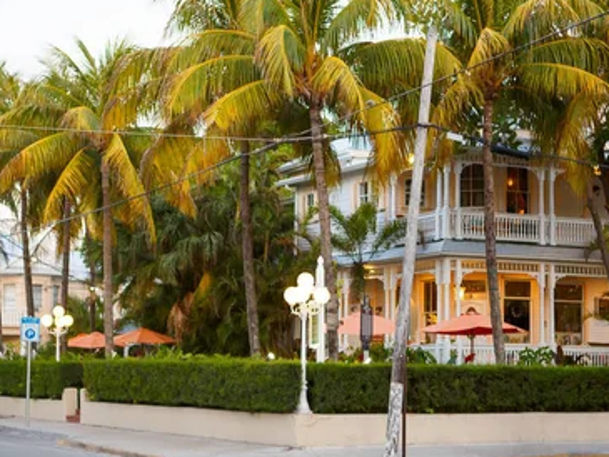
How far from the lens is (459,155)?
126ft

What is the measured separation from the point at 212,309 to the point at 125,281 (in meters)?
6.41

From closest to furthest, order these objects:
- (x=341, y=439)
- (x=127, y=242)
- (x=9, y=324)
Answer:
(x=341, y=439) → (x=127, y=242) → (x=9, y=324)

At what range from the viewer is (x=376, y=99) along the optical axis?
3015cm

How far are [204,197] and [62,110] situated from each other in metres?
9.33

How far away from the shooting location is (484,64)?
31494mm

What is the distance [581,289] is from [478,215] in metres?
6.40

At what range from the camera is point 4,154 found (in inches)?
1780

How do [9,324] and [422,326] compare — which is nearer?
[422,326]

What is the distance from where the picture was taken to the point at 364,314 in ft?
98.0

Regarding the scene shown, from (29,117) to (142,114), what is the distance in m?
6.63

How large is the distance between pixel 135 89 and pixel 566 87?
38.2 ft

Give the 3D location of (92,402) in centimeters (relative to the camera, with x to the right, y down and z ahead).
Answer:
(-573, 471, 3553)

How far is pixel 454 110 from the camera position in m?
31.7

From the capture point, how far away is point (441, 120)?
31.8 meters

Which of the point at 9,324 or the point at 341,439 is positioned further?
the point at 9,324

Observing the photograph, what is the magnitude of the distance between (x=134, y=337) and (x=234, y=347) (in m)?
4.43

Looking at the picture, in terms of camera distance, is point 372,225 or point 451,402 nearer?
point 451,402

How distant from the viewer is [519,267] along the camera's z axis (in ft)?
129

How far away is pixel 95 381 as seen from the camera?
35.3 meters

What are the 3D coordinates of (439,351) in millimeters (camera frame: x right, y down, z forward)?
(3840, 3485, 37502)

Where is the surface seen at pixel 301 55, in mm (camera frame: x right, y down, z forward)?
(-76, -3870, 29712)

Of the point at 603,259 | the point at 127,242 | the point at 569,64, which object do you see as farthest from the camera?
the point at 127,242
